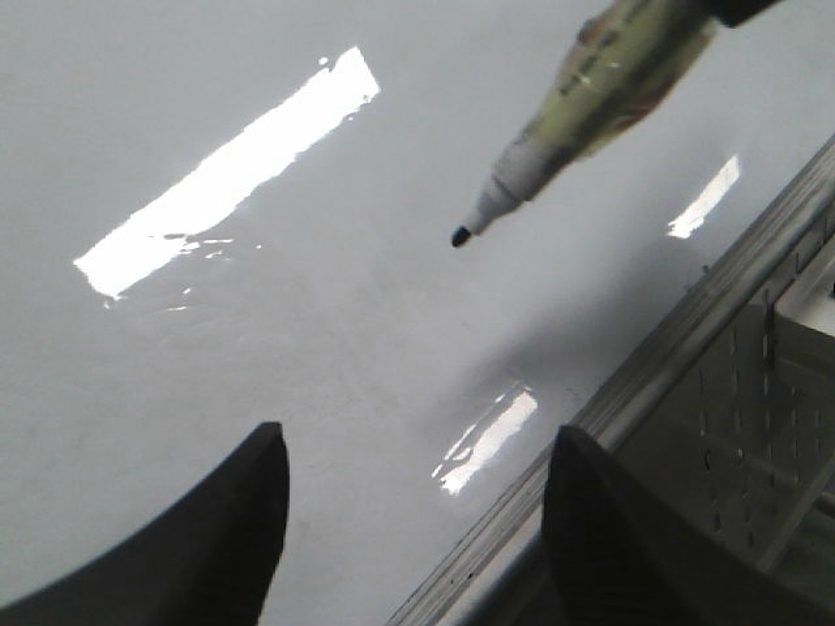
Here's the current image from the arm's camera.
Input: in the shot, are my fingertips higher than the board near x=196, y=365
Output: no
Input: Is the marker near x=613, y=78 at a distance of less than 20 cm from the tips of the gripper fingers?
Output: yes
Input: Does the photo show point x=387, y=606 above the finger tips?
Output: no
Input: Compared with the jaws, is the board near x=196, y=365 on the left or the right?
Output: left
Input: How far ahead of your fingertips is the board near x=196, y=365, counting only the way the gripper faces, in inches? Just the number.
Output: 4
